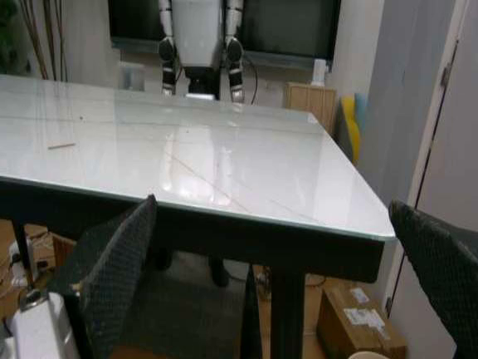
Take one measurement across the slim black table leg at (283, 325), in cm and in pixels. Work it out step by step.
True size ~ 4.2 cm
Opposite edges: (271, 325), (302, 325)
Size in the image = 302 - 271 = 31 px
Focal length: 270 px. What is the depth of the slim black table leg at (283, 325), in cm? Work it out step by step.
Distance = focal length * true size / size in the image = 270 * 4.2 / 31 = 36.6 cm
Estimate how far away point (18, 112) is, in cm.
50.4
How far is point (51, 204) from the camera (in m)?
0.284
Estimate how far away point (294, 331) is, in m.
0.366
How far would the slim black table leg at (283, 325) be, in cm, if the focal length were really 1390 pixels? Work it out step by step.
Distance = focal length * true size / size in the image = 1390 * 4.2 / 31 = 188.3 cm
